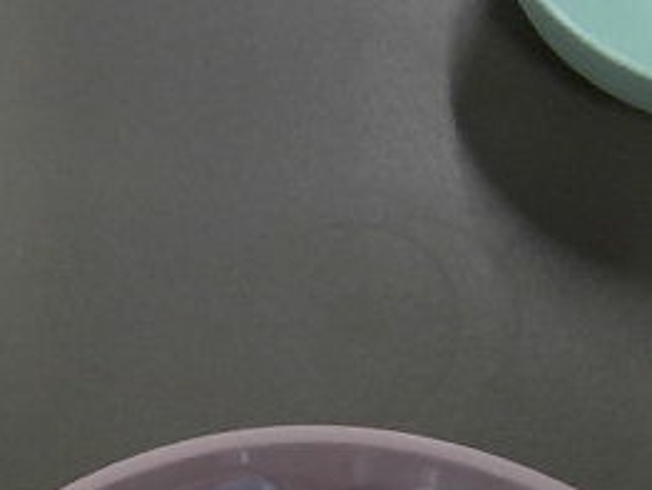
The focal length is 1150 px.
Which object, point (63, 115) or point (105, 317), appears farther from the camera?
point (63, 115)

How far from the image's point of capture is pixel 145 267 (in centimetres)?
32.8

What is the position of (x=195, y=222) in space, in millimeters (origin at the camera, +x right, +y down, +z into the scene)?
(-38, -7, 332)

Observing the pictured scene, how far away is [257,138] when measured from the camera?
1.112ft

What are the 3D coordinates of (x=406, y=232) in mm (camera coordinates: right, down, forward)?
(22, -3, 327)

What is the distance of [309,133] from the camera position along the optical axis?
1.110 feet

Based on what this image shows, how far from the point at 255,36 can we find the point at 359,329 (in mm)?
96

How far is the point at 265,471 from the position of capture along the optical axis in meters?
0.218

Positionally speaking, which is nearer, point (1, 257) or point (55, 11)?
point (1, 257)

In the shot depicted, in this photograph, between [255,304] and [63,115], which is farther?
[63,115]

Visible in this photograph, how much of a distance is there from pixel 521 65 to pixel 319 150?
0.062m

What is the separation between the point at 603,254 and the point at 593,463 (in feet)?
0.187

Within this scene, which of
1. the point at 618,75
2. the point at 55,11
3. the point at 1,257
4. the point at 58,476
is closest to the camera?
the point at 618,75

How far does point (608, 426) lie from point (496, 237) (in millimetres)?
59

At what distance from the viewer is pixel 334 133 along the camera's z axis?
338 millimetres

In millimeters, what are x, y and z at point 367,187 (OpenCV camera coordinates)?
(11, -16, 332)

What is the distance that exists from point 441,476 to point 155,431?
0.393ft

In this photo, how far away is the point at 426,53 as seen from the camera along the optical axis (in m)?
0.344

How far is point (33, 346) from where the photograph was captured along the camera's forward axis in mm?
323

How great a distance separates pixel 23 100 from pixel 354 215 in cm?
10.8

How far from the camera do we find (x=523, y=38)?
344mm

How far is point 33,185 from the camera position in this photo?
0.339 meters

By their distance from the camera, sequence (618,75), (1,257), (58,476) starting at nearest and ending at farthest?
(618,75) < (58,476) < (1,257)
